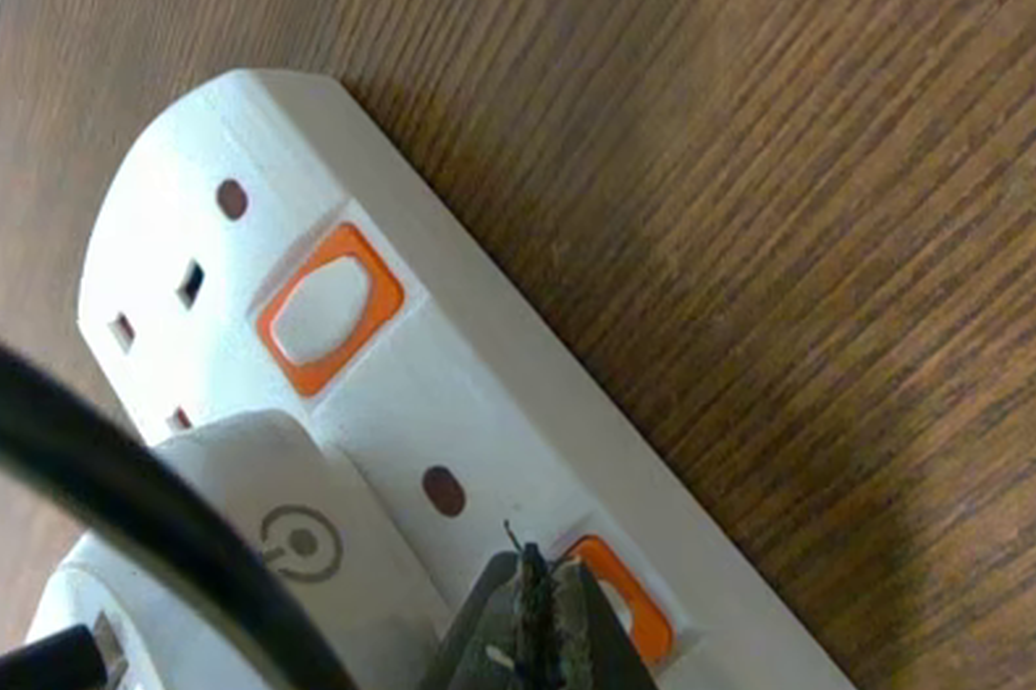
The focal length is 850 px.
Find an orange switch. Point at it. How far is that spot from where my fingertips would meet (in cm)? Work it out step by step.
Where the fingertips would meet: pixel (546, 600), depth ≈ 9.5 cm
Orange switch: pixel (337, 300), depth ≈ 11.5 cm
Ahead = object depth − fingertip depth = 11.5 − 9.5 = 2.0 cm
Right of the fingertips ≈ -2.8 cm
Down from the fingertips ≈ -3.3 cm
Total distance = √(ahead² + right² + down²) = √(2.0² + (-2.8)² + (-3.3)²) = 4.8 cm
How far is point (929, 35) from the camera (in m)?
0.09
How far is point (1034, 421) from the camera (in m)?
0.09
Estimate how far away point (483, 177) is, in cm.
12.7
